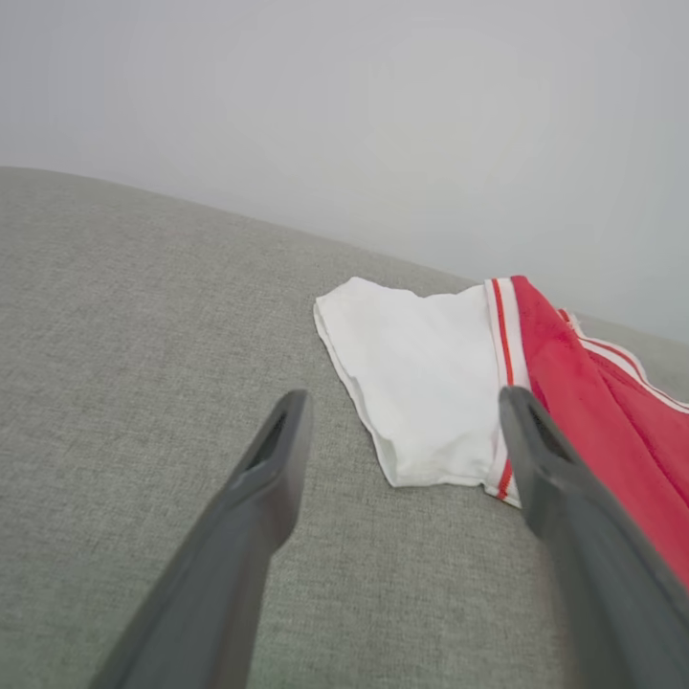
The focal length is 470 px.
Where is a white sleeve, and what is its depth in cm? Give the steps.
Location: (408, 343)
Edges: (342, 382), (497, 380)
Span in the image = sqrt((497 - 342)**2 + (382 - 380)**2) = 155 px
Physical span ~ 8.5 cm
Distance = focal length * physical span / span in the image = 470 * 8.5 / 155 = 25.8 cm
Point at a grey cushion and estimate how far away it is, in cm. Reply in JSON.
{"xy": [59, 343], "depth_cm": 20.9}
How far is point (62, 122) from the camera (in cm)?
43.4
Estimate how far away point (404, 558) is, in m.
0.17
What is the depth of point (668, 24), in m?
0.41
